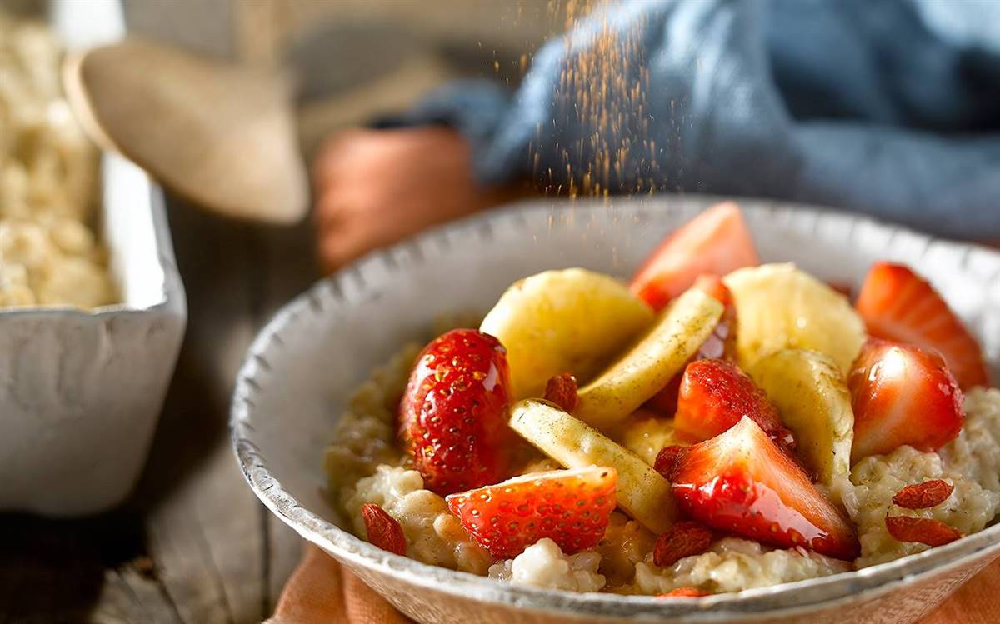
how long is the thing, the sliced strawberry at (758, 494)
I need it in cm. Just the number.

3.7

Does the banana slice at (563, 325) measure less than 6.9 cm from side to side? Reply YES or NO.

YES.

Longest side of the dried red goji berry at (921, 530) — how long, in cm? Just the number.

1.4

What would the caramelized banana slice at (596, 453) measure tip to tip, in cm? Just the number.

3.8

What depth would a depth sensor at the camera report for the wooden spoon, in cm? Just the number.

52.3

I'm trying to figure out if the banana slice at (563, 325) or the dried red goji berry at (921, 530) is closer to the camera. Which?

dried red goji berry

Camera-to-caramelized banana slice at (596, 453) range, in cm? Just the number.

32.9

